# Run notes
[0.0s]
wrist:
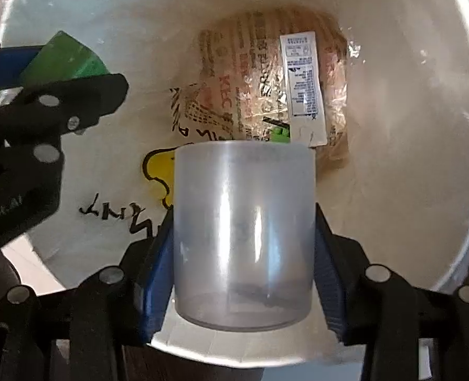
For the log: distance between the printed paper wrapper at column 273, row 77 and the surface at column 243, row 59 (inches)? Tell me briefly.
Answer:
Just about 1.6 in.
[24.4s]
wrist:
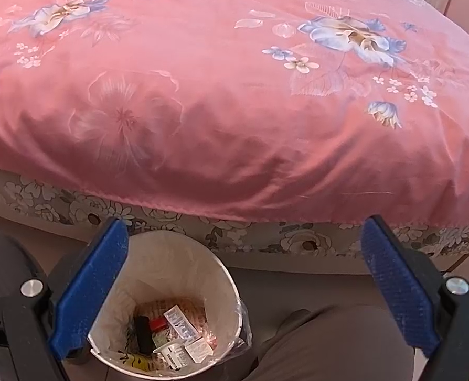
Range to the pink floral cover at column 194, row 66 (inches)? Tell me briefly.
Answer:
Around 15.8 in.
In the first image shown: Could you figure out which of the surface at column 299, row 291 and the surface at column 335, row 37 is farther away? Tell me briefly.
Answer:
Looks like the surface at column 335, row 37.
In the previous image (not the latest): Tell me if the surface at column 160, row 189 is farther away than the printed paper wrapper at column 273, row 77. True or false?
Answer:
False
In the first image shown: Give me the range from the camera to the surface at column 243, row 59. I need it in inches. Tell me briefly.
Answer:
Somewhere near 14.1 in.
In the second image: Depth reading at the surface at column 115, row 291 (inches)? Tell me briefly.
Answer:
Around 21.4 in.
